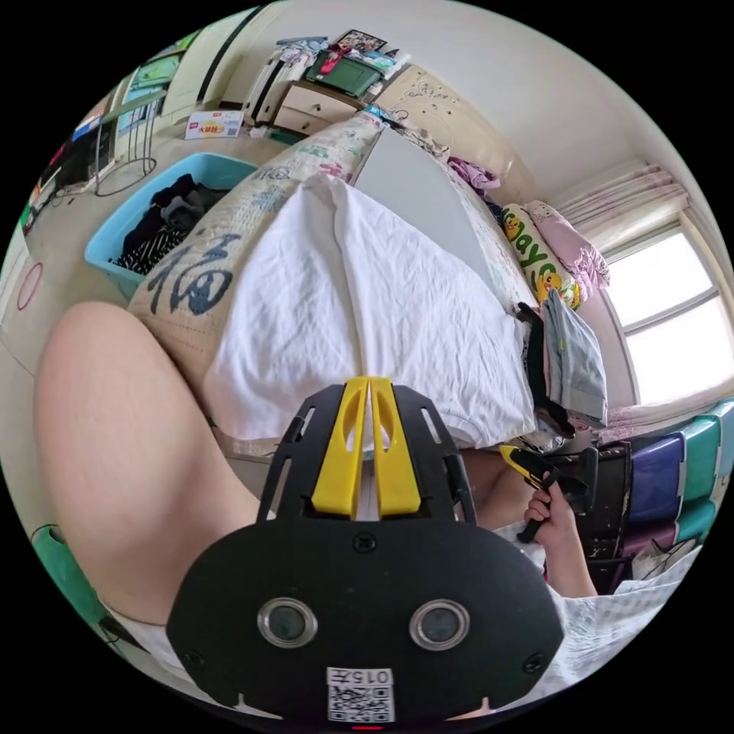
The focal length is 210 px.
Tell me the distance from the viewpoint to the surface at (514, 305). ~78.9 centimetres
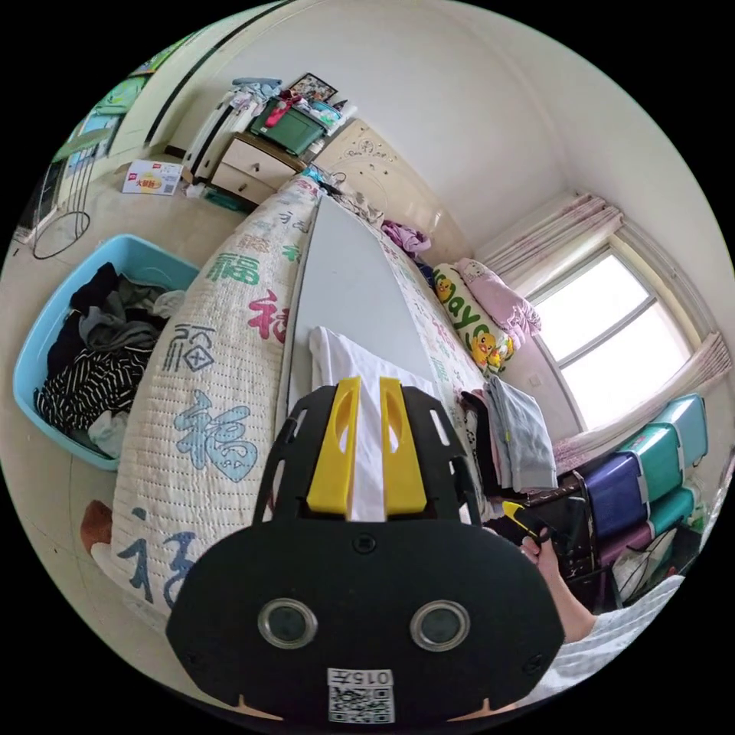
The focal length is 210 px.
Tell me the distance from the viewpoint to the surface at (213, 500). ~17.3 centimetres
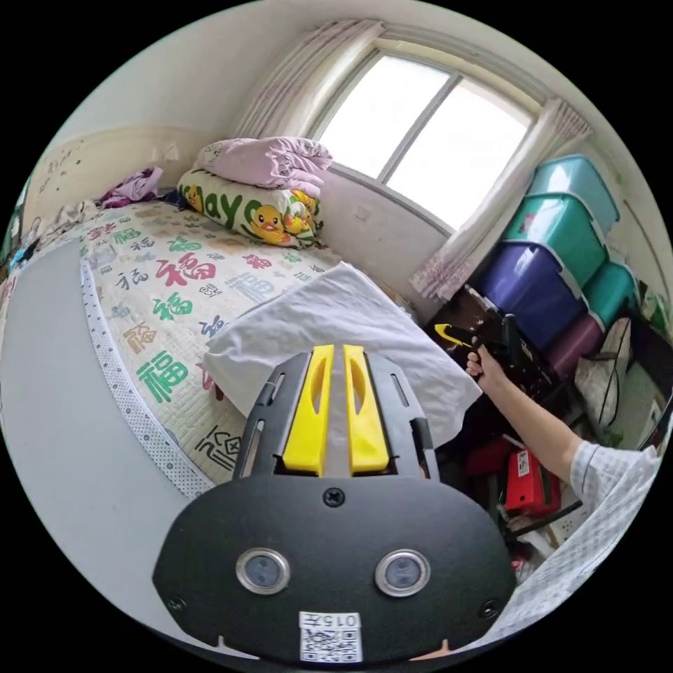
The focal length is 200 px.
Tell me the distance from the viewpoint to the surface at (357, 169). ~139.2 centimetres
